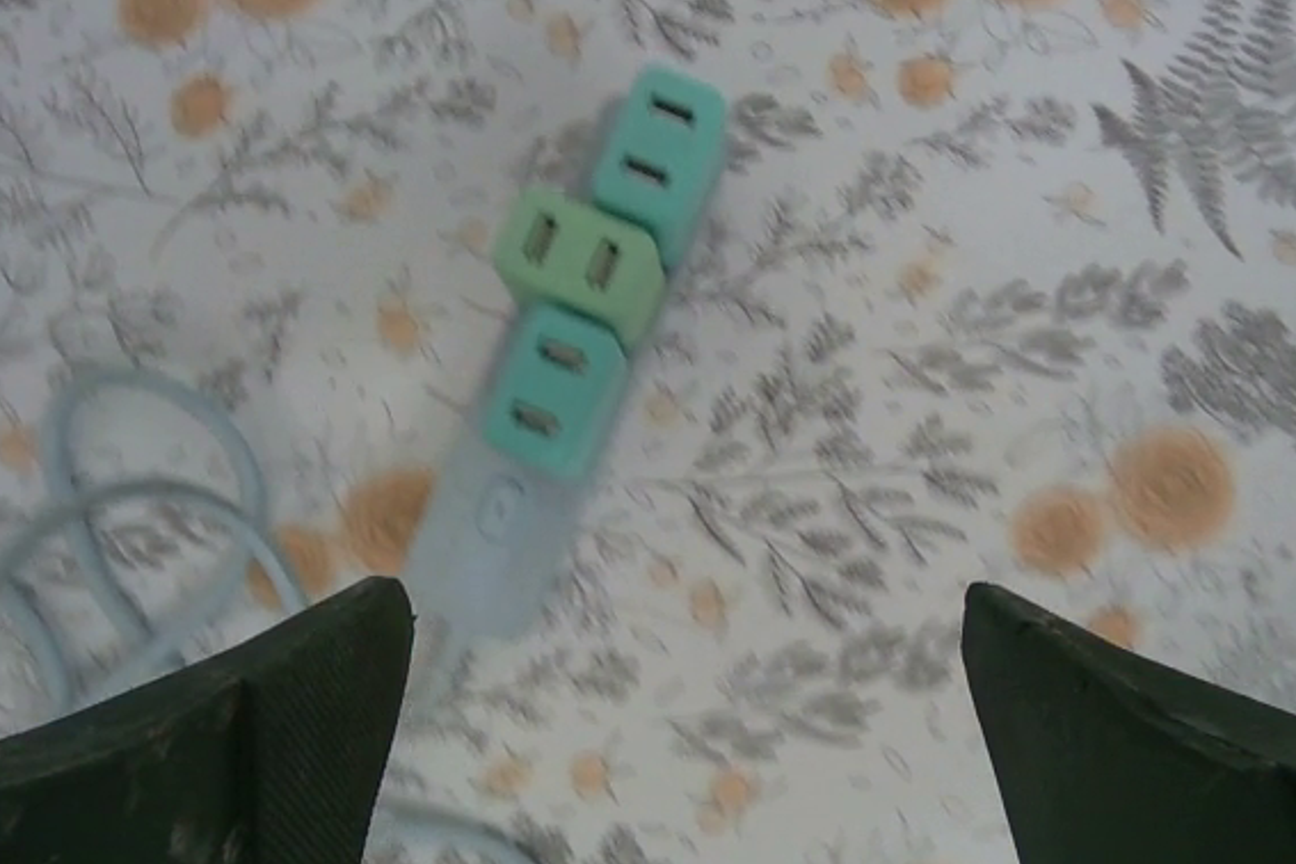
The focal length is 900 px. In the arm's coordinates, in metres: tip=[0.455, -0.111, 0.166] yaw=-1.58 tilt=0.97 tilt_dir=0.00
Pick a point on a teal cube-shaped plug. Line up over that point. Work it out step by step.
Teal cube-shaped plug: pixel (654, 177)
Where the gripper would land: (690, 586)
Gap right in the image ≈ -0.009 m
Gap up in the image ≈ 0.110 m
Image right, in the arm's axes = (cos(yaw), sin(yaw)) = (cos(-1.58), sin(-1.58)) = (-0.009, -1.000)
Image up, in the arm's axes = (-sin(yaw), cos(yaw)) = (1.000, -0.009)
Move = gap right × image right + gap up × image up = -0.009 × (-0.009, -1.000) + 0.110 × (1.000, -0.009) = (0.110, 0.008) m
Target = tip + move = (0.455, -0.111) + (0.110, 0.008) = (0.565, -0.103) m
Distance to move = √(0.110² + 0.008²) = 0.110 m
Lined up to begin with (within 0.02 m)? 0.110 ≥ 0.02, so no
